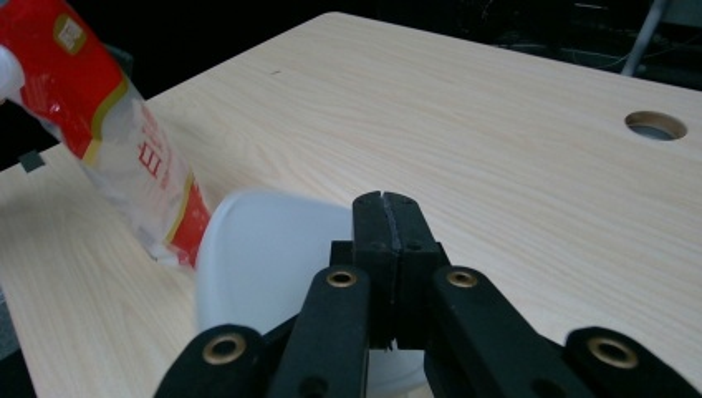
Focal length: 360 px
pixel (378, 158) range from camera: 36.4 cm
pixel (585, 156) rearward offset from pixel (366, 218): 23.4 cm
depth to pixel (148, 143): 23.0 cm
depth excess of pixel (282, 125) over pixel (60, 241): 8.9 cm
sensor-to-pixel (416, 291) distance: 8.1 cm
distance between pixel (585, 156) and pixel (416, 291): 32.7 cm
